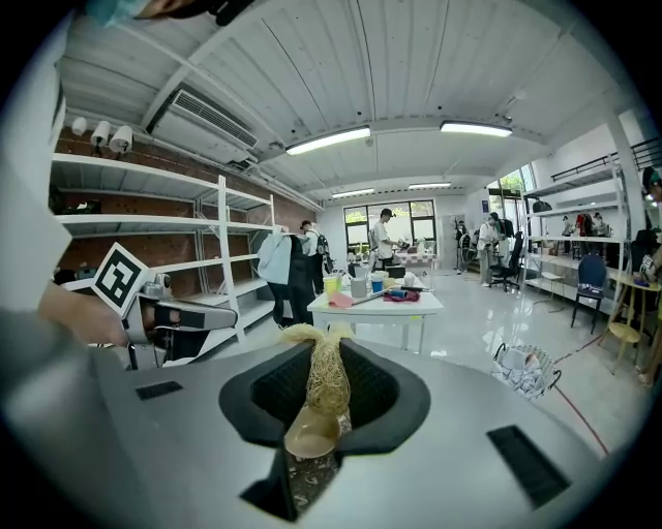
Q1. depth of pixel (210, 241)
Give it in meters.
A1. 1.936 meters

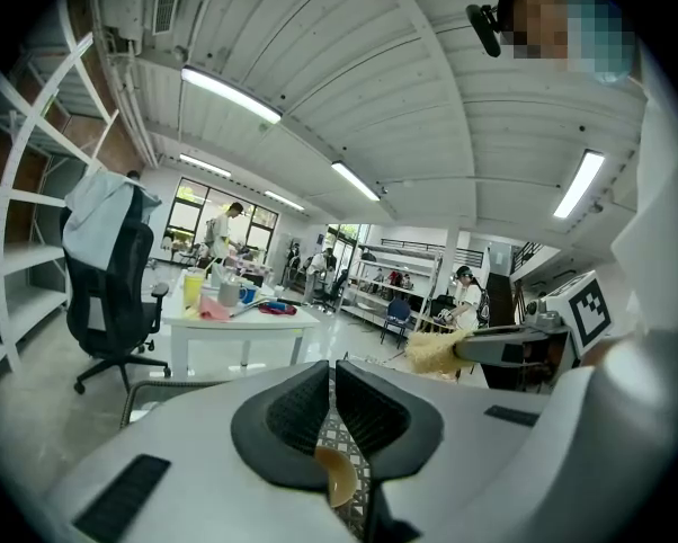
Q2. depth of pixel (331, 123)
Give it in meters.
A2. 1.864 meters

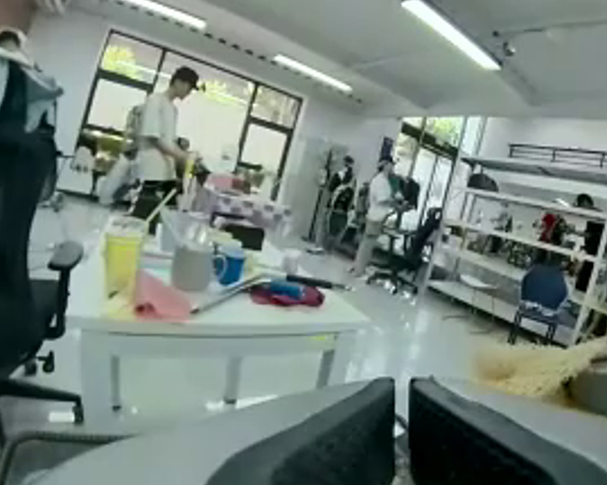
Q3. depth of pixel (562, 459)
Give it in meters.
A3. 0.049 meters

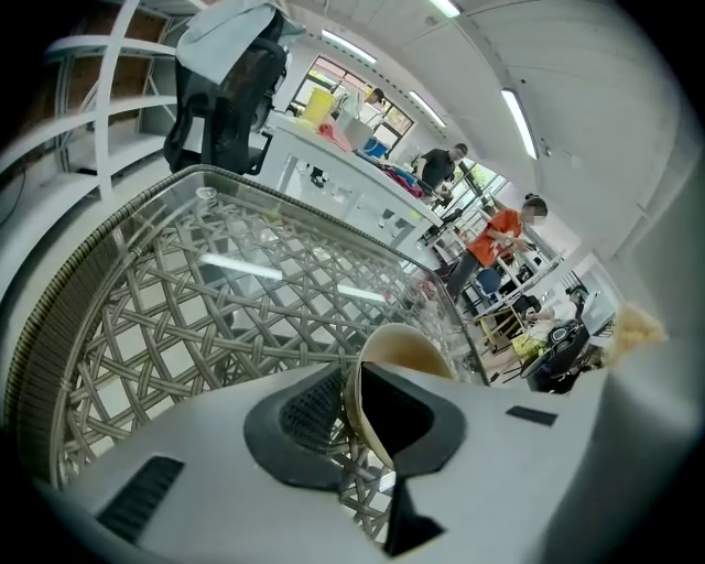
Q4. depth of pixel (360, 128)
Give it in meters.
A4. 0.396 meters

